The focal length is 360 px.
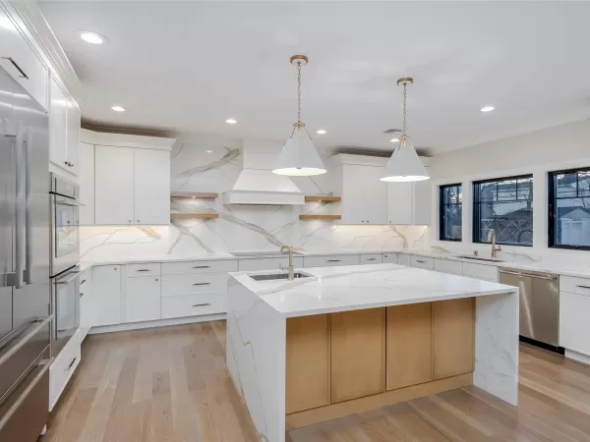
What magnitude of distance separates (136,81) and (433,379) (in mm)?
3338

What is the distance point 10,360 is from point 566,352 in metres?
4.40

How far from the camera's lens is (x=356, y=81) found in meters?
2.92

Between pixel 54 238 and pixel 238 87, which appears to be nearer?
pixel 54 238

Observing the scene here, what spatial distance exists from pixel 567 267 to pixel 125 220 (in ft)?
16.4

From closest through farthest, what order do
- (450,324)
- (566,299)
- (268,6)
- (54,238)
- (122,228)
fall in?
(268,6), (54,238), (450,324), (566,299), (122,228)

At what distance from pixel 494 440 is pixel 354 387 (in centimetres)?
87

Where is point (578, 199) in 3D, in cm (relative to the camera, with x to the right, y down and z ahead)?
(315, -23, 399)

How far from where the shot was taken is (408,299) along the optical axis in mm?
2229

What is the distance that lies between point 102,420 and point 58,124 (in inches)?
78.4

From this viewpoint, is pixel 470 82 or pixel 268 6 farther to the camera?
pixel 470 82

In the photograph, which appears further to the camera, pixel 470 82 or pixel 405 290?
pixel 470 82

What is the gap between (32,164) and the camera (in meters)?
1.75

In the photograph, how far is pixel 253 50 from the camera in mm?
2420

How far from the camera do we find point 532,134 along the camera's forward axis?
4.39m

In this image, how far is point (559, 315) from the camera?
3.54 m

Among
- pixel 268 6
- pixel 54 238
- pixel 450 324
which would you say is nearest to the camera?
pixel 268 6

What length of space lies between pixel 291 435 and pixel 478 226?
4.21 meters

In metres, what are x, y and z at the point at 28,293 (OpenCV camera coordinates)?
(-1.27, 0.34, 1.72)

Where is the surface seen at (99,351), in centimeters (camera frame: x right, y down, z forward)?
(-197, 131, 365)

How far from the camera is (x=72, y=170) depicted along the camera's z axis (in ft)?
9.09

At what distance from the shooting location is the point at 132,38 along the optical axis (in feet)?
7.45

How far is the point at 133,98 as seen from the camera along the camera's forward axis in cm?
340
